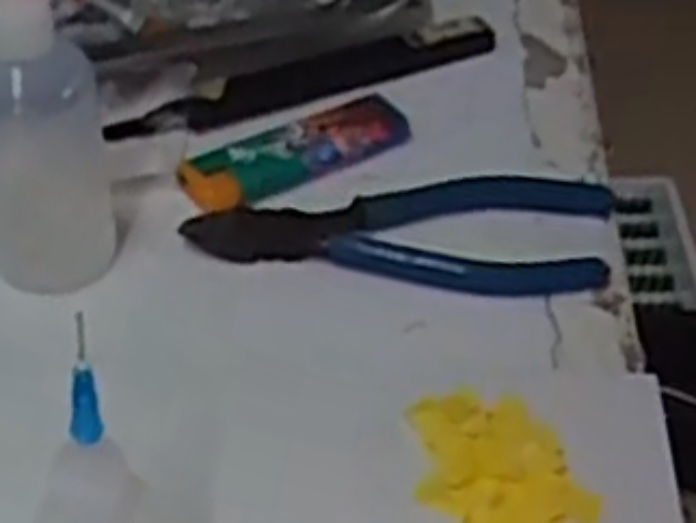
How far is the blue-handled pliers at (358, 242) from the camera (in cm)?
41.4
